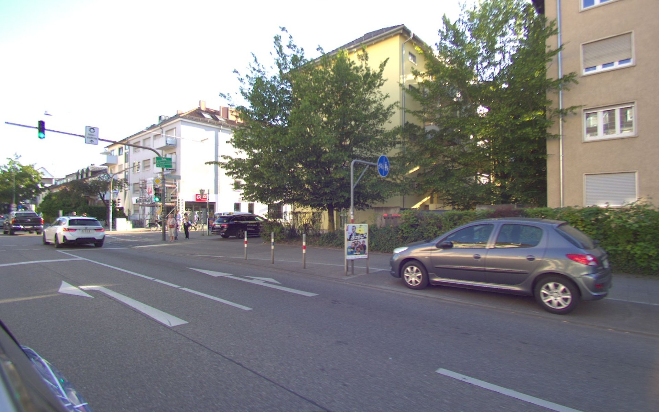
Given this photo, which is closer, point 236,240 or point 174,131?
point 236,240

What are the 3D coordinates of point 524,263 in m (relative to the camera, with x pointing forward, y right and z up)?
(5.52, 3.22, -0.92)

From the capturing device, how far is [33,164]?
5439cm

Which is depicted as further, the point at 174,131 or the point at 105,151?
the point at 105,151

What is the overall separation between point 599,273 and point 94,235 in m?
17.7

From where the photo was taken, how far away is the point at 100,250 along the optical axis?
14530 millimetres

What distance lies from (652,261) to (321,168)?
11.7 m

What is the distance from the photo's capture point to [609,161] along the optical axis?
13.9 metres

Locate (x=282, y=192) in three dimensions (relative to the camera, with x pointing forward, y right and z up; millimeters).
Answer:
(15972, -1936, 551)

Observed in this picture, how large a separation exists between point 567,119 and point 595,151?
1.71 meters

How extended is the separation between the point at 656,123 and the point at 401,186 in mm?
9796

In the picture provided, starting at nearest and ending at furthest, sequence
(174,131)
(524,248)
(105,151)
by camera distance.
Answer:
1. (524,248)
2. (174,131)
3. (105,151)

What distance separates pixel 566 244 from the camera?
17.2 ft

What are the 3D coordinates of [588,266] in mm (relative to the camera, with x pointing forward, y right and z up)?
(4990, 3849, -877)

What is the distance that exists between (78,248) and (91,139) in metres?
5.73

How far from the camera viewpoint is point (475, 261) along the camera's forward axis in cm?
607

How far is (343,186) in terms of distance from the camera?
15.6m

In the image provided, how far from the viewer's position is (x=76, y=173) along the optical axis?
72487 mm

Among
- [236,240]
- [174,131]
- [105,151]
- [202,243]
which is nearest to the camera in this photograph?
[202,243]

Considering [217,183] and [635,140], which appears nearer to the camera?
[635,140]

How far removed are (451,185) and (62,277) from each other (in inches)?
580

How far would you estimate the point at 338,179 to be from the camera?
45.4ft

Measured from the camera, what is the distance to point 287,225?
53.2 ft
